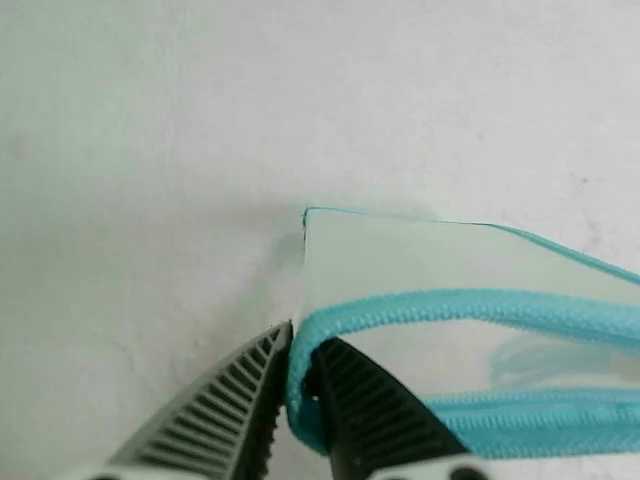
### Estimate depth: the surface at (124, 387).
Roughly 29 cm from the viewpoint.

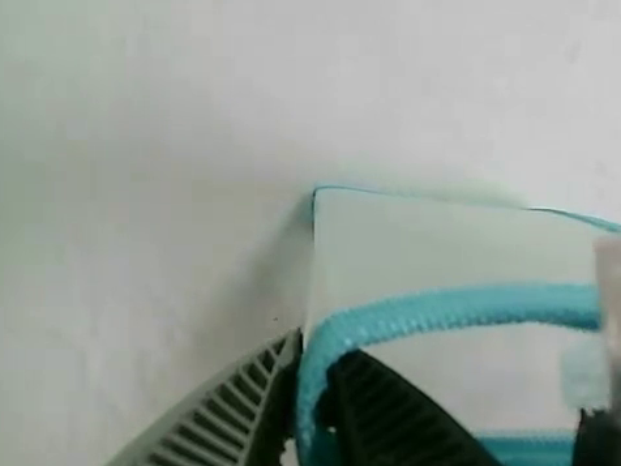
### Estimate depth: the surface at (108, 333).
Roughly 28 cm from the viewpoint.

